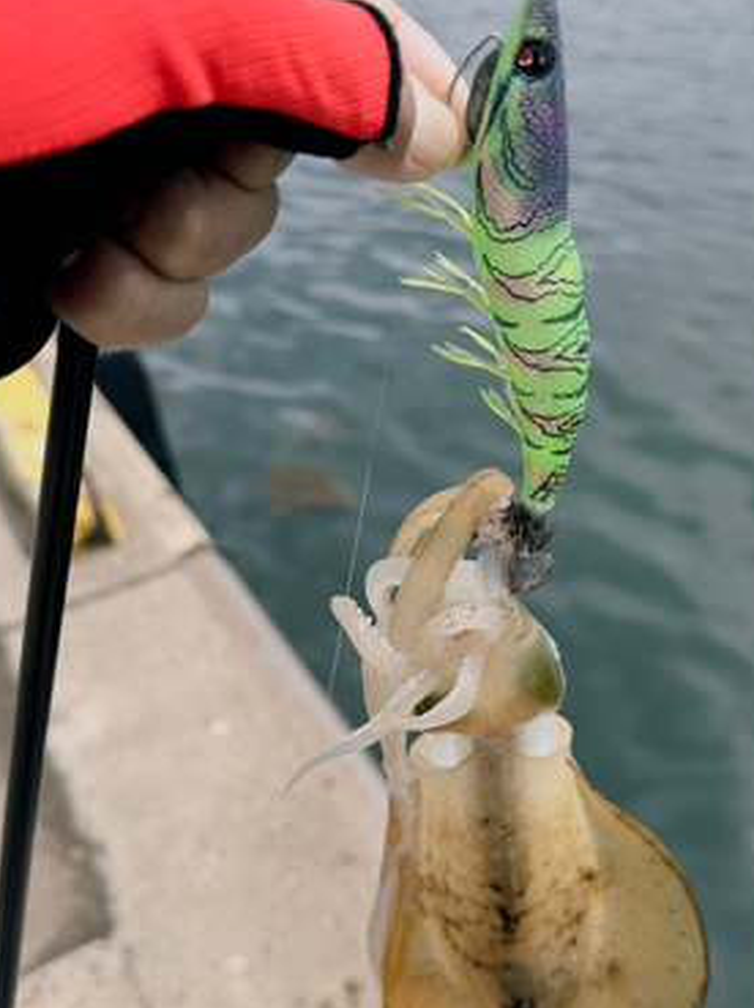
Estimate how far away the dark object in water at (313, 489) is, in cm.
92.5
